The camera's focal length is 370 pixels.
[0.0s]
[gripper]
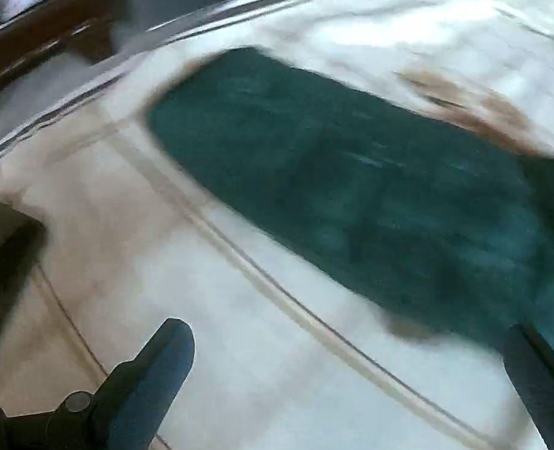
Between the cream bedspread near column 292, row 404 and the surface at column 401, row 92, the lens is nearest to the cream bedspread near column 292, row 404.
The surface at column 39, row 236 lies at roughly 7.5 in from the camera.
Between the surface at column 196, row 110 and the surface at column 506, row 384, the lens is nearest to the surface at column 506, row 384.
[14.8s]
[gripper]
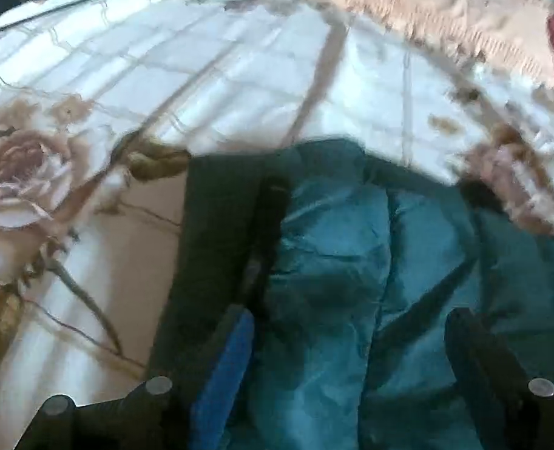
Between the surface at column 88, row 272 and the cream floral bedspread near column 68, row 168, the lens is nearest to the surface at column 88, row 272.
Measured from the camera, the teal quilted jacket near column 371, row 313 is 5.5 in away.
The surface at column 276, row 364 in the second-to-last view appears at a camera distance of 6.4 in.
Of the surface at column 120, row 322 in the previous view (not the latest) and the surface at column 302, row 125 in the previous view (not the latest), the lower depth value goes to the surface at column 120, row 322 in the previous view (not the latest).
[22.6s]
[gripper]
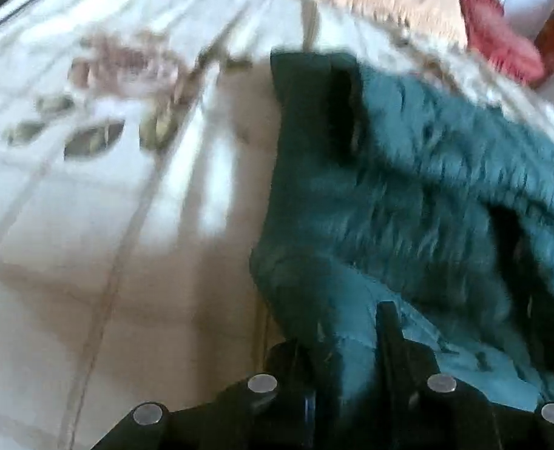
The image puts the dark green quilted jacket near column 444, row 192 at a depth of 12.6 in.
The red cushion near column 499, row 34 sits 36.7 in from the camera.
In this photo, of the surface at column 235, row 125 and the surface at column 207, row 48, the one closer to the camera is the surface at column 235, row 125.
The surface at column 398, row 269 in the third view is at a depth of 10.0 in.
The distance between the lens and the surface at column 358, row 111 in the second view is 14.1 in.
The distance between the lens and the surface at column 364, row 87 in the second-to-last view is 15.5 in.
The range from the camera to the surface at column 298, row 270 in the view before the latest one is 5.9 in.
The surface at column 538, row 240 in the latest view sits 12.4 in from the camera.
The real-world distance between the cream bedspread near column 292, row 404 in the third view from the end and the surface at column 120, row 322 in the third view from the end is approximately 3.6 in.
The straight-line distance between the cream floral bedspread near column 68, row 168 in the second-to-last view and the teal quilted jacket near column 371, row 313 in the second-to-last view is 10.2 in.
